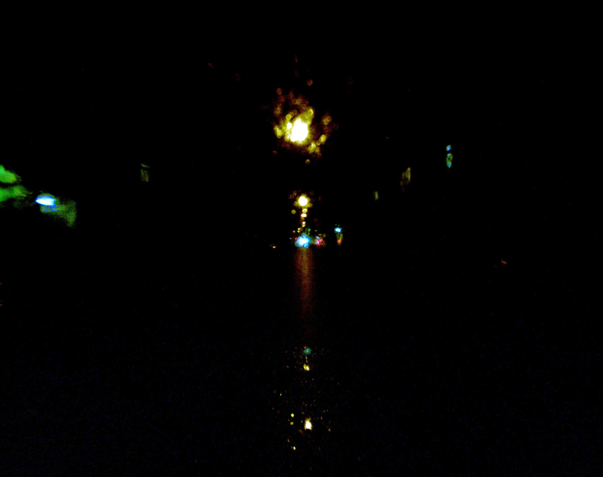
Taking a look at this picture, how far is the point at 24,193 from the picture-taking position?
29.4 feet

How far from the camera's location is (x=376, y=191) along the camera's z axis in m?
24.3

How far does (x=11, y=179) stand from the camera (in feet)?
27.9

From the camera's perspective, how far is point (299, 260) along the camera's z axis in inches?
661

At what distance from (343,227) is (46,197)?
39.8 metres

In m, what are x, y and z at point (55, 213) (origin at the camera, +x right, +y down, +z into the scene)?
(-13.98, -1.54, 11.97)

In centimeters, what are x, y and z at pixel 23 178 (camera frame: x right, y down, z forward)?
(-1182, -263, 897)

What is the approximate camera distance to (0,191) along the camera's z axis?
8321mm

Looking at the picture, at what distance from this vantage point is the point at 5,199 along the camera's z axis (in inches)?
367

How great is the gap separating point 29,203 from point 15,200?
1.79ft

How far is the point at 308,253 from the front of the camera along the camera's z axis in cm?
2554

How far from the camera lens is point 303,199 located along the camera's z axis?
128 feet

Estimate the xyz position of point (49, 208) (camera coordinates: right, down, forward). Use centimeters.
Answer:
(-1448, -186, 1210)

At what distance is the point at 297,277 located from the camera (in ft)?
31.7
